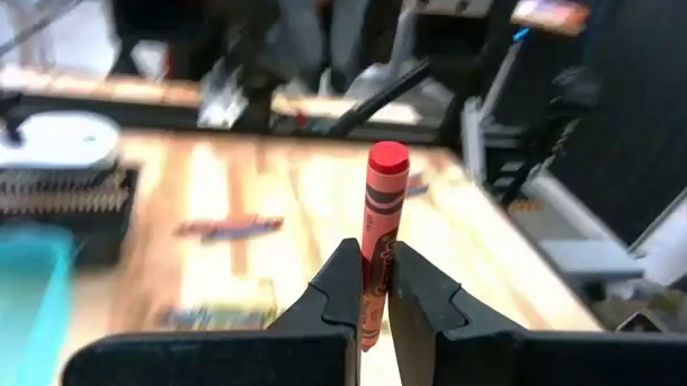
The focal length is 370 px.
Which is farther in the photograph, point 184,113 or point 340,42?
point 184,113

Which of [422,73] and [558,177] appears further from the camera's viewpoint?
[558,177]

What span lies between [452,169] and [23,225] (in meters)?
0.59

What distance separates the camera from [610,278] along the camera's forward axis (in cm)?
72.2

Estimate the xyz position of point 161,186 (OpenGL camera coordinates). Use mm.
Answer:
(-225, 8, -449)

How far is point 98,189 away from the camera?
1.261ft

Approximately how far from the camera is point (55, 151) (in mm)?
411

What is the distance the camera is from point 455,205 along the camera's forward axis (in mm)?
561

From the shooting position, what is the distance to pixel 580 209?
2268 millimetres

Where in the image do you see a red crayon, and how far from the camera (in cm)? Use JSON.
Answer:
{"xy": [380, 241], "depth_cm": 8.8}

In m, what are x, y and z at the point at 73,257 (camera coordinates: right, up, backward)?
(-0.237, -0.056, -0.316)

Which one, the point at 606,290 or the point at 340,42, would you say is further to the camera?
the point at 606,290

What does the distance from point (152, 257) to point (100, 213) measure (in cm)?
8.3

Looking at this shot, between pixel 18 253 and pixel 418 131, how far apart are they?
61.3cm

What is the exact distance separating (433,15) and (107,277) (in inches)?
13.61

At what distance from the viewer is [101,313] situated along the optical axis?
11.99 inches

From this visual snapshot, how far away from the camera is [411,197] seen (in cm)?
55.2

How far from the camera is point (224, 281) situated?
14.09 inches
